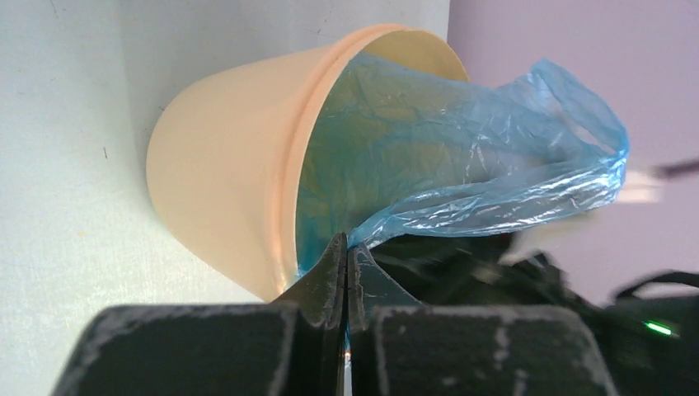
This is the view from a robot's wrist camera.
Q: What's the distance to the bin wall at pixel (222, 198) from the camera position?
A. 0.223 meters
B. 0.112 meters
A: A
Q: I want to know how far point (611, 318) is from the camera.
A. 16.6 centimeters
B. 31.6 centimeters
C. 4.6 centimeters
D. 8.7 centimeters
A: A
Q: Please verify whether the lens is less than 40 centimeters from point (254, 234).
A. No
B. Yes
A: B
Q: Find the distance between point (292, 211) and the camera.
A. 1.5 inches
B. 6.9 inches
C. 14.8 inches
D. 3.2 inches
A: B
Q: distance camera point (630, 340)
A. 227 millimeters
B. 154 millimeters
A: B
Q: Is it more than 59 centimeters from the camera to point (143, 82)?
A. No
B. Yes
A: A
